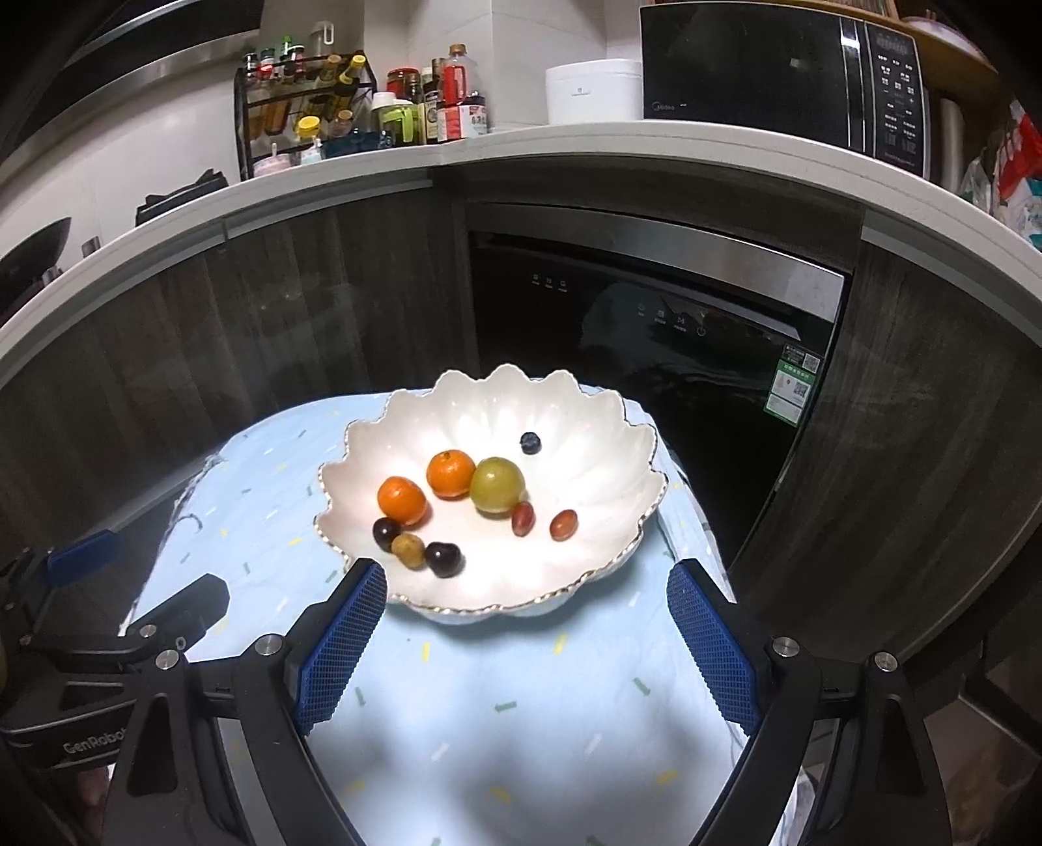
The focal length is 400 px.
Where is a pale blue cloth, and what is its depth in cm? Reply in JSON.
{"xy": [577, 723], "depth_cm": 20.8}
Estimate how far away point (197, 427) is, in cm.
48.6
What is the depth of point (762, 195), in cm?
27.0
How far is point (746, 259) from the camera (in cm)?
31.9
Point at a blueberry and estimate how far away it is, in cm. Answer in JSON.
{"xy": [443, 556], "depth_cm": 29.0}
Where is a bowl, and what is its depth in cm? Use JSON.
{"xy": [591, 465], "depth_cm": 37.0}
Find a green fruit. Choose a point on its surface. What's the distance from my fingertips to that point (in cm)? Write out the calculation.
Where the fingertips would meet: pixel (527, 560), depth ≈ 12.9 cm
Green fruit: pixel (497, 486), depth ≈ 32.2 cm
Forward = object depth − fingertip depth = 32.2 − 12.9 = 19.3 cm
Right of the fingertips ≈ -2.2 cm
Down from the fingertips ≈ -0.7 cm
Total distance = √(forward² + right² + down²) = √(19.3² + (-2.2)² + (-0.7)²) = 19.4 cm
